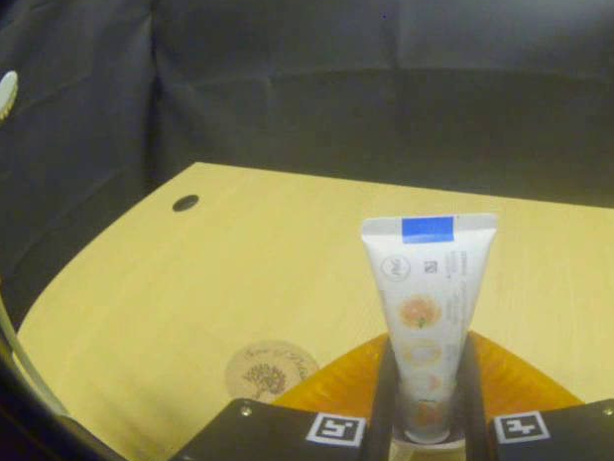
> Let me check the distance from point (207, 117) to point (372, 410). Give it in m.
Approximately 0.848 metres.
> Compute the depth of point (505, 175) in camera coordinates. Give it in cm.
Approximately 40.8 centimetres.
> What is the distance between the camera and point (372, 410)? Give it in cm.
Estimated at 8.6 centimetres.
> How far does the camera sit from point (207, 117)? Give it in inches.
It's roughly 30.7 inches from the lens.
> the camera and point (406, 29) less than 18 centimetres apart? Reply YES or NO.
NO
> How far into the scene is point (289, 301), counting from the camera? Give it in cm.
32.7 centimetres.
